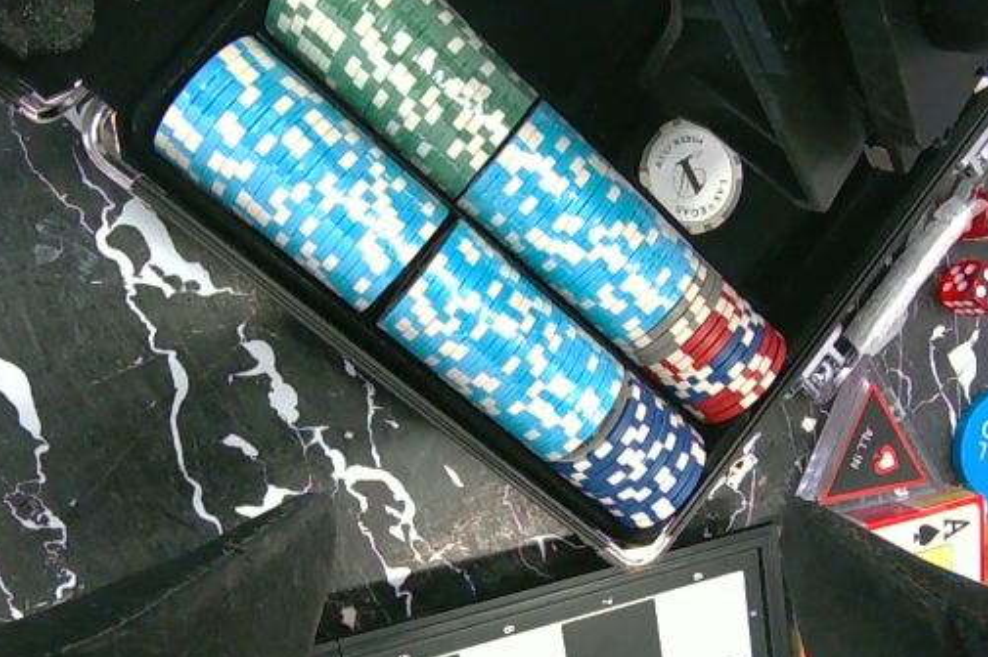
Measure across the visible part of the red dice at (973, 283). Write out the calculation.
Real span ~ 2.2 cm
Endpoints: (973, 261), (973, 315)
Span in pixels = 315 - 261 = 54 px
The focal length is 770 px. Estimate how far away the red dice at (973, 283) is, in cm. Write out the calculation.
Distance = focal length * real span / span in pixels = 770 * 2.2 / 54 = 31.4 cm
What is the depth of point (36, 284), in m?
0.22
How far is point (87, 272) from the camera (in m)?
0.23
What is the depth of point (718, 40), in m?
0.19
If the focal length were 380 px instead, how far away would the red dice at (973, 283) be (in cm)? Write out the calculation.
Distance = focal length * real span / span in pixels = 380 * 2.2 / 54 = 15.5 cm
